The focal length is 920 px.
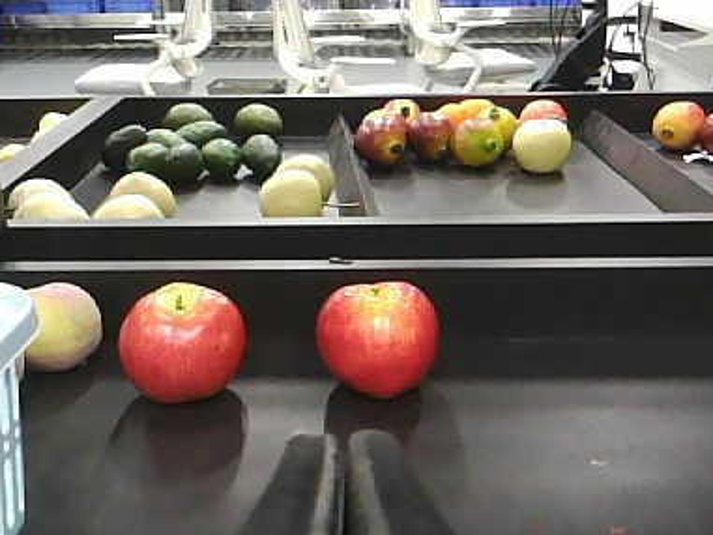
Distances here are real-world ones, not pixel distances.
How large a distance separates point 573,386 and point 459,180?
61.9cm

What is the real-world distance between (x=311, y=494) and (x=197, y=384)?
0.62m

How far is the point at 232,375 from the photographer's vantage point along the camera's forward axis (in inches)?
28.84

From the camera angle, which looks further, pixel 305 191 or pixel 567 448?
pixel 305 191

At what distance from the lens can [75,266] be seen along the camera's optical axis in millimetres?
824

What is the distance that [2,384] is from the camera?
50.9 centimetres

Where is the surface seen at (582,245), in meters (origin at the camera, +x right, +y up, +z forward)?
(0.224, 0.021, 0.927)

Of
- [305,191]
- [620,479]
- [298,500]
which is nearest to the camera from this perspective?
[298,500]

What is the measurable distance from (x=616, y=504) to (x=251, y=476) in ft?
0.79

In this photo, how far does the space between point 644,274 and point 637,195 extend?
0.48 m

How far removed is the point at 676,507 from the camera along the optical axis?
23.62 inches

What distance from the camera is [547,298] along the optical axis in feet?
2.73

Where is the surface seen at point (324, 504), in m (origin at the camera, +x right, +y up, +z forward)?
(-0.003, -0.024, 0.094)

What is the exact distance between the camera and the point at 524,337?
2.775 feet

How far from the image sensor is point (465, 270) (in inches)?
32.29

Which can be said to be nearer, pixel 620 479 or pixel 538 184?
pixel 620 479

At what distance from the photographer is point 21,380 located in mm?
758

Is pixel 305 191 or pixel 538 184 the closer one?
pixel 305 191

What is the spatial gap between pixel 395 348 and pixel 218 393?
15.5 centimetres

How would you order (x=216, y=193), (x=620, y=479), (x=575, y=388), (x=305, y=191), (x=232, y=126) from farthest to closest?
(x=232, y=126) → (x=216, y=193) → (x=305, y=191) → (x=575, y=388) → (x=620, y=479)

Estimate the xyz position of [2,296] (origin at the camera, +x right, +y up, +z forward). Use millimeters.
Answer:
(-209, -17, 544)

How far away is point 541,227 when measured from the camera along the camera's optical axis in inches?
36.25

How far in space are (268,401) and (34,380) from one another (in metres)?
0.20
